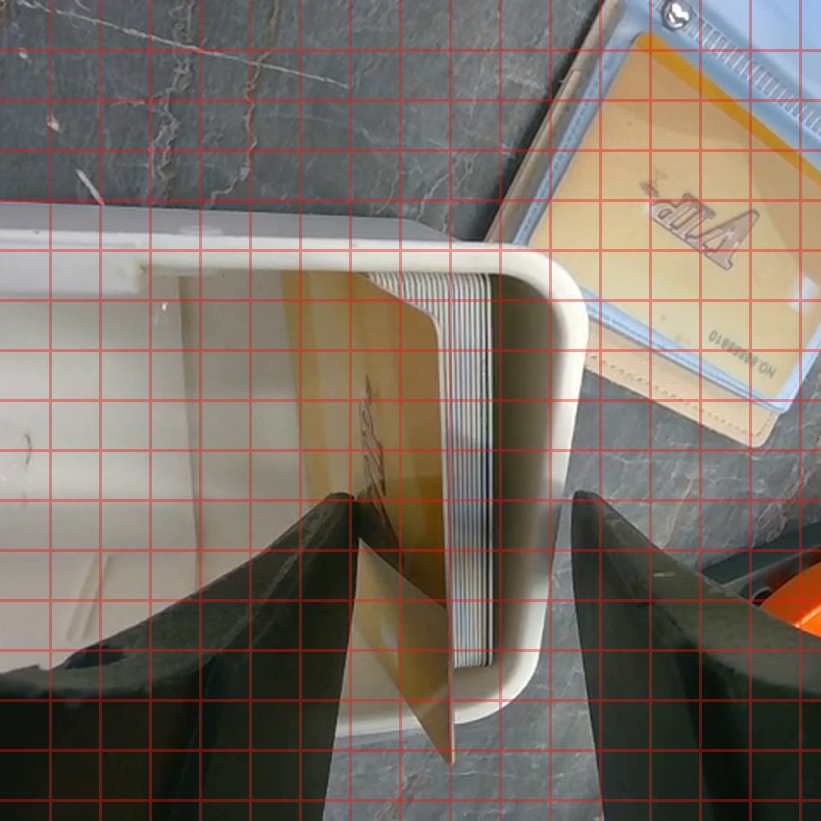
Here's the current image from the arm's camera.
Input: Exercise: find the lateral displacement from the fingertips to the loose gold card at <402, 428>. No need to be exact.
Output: 0.01 m left
